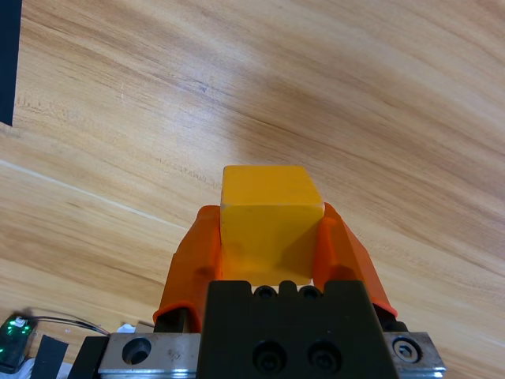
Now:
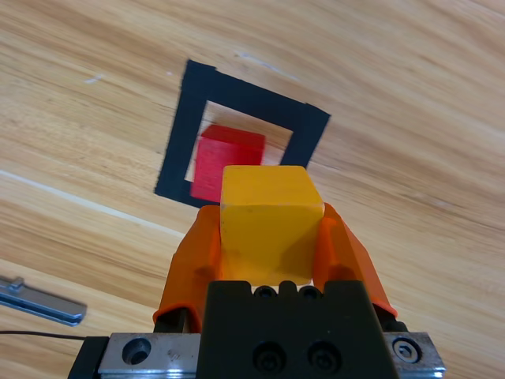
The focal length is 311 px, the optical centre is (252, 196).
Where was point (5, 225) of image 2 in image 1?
out of view
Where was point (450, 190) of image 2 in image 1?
[209, 69]
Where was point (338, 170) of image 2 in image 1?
[62, 34]
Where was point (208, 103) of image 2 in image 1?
out of view
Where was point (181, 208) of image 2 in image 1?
out of view
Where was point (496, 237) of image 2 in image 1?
[279, 138]
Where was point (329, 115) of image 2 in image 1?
out of view
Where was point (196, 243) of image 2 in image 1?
on the gripper
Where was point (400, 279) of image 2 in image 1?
[180, 192]
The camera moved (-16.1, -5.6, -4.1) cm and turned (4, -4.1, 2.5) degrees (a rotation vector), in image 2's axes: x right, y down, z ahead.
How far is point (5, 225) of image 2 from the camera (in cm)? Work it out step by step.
Same point in image 1: out of view, so can't triangulate
Estimated depth: about 26.6 cm
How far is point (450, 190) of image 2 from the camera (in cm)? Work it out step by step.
Same point in image 1: (209, 69)
Lens distortion: small
With the camera's turn undone = (209, 69) rotated by (-4, 4.1, -2.5) degrees = (227, 96)
Shift in x = 227 - 450 = -223 px
Pixels from centre = 227 - 252 = -25 px
Depth = (focal length * move right - pixels from centre * move ahead) / shift = (311 * (-16.1) - (-25) * (-4.1)) / (-223) = (-5007.1 - 102.5) / (-223) = -5109.6 / (-223) = 22.9 cm
